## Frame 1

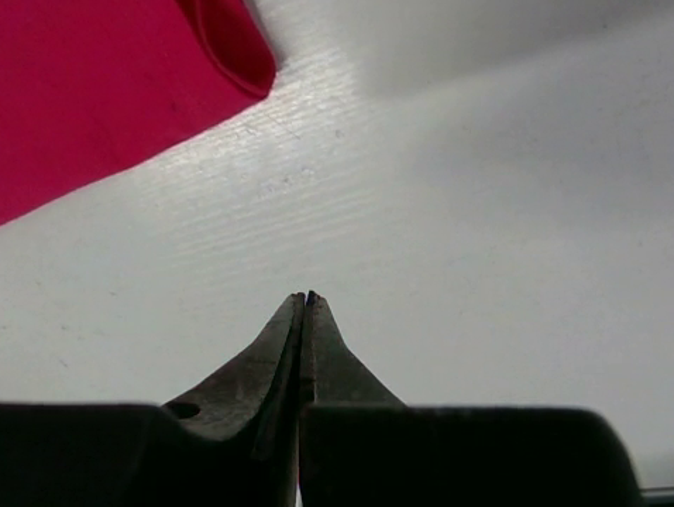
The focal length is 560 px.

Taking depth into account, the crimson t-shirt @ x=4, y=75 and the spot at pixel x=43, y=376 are 193 millimeters apart.
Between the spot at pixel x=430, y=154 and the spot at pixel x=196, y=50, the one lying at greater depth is the spot at pixel x=430, y=154.
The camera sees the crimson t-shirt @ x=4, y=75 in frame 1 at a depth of 199 millimeters.
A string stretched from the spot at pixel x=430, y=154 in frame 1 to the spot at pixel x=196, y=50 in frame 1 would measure 87 millimeters.
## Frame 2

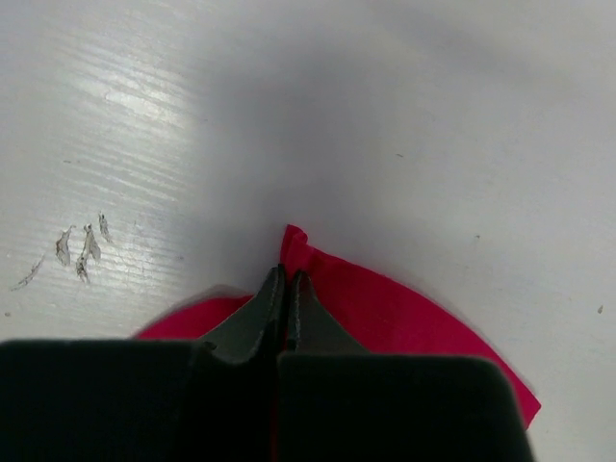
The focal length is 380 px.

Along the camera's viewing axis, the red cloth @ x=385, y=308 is 164 millimeters out.
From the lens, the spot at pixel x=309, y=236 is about 152 millimeters away.
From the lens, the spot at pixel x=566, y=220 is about 176 millimeters away.
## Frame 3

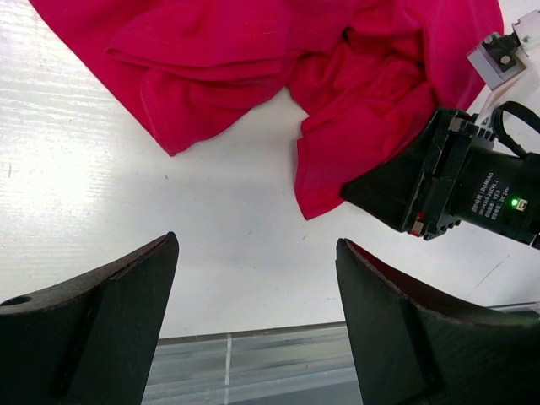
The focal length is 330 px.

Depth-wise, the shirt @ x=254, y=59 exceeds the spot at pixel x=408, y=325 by 142 millimeters.
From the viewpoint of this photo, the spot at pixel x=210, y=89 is 247 millimeters away.
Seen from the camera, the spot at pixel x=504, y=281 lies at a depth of 482 millimeters.
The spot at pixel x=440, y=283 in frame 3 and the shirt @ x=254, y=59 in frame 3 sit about 381 millimeters from each other.
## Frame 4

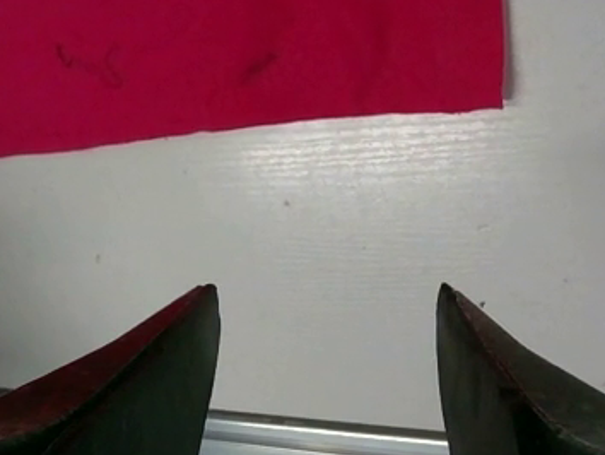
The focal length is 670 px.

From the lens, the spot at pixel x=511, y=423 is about 77 millimeters away.
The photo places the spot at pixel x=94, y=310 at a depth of 446 millimeters.
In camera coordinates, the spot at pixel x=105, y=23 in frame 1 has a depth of 182 millimeters.
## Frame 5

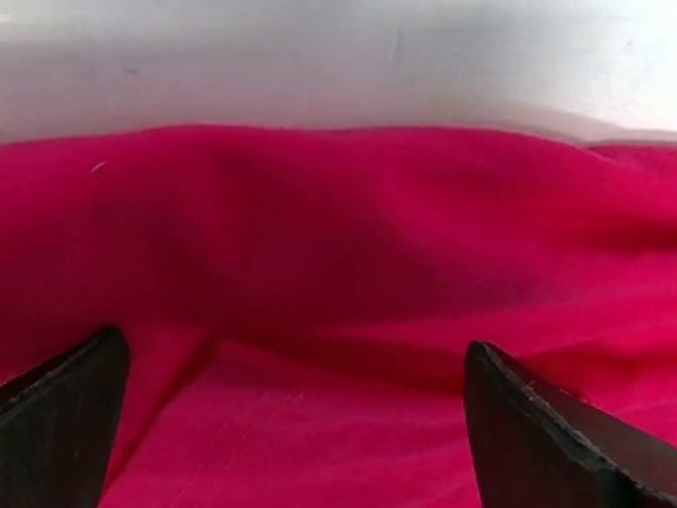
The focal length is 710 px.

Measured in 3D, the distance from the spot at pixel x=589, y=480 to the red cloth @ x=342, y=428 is 104 millimeters.
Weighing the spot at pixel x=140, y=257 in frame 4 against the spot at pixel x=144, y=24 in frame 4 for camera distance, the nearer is the spot at pixel x=144, y=24 in frame 4.
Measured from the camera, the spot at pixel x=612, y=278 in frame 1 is 224 millimeters away.
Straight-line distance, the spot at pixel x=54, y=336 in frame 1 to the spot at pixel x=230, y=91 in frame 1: 195 millimeters.
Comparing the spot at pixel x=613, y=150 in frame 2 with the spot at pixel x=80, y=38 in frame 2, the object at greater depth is the spot at pixel x=613, y=150 in frame 2.
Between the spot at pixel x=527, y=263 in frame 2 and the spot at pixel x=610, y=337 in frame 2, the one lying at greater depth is the spot at pixel x=610, y=337 in frame 2.
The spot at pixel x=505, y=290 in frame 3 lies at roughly 491 millimeters from the camera.
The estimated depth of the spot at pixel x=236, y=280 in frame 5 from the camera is 146 millimeters.
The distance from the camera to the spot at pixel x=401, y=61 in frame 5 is 142 millimeters.
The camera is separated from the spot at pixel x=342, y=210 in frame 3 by 347 millimeters.
